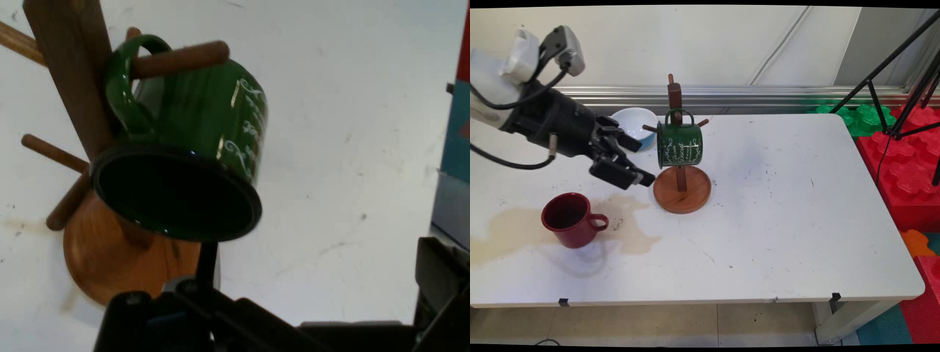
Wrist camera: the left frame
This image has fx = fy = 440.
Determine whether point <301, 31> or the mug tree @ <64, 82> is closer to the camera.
The mug tree @ <64, 82> is the nearer one.
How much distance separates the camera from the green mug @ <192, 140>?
Depth: 20.4 cm.
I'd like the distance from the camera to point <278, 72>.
It's about 56.2 cm away.
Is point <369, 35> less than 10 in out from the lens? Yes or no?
No.
